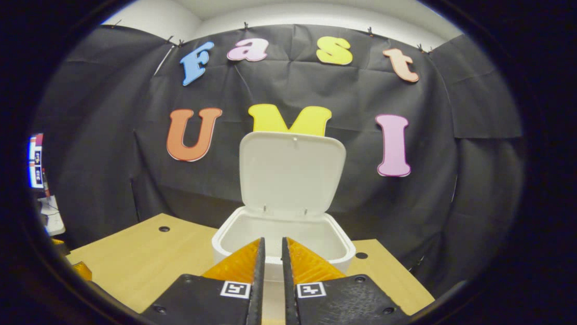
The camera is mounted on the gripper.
Is point [338, 208] more remote from the camera than the open bin at [342, 252]?
(1) No (2) Yes
Answer: 2
Which of these two is further from the camera: point [323, 145], point [258, 90]?
(1) point [323, 145] (2) point [258, 90]
Answer: 2
I'd like the distance from the camera to point [389, 80].
(1) 60.4 cm (2) 41.6 cm (3) 28.6 cm (4) 87.9 cm
Answer: 1
At what distance from the camera does point [222, 211] appear?
(1) 128.4 cm (2) 238.8 cm (3) 444.2 cm (4) 69.0 cm
Answer: 4
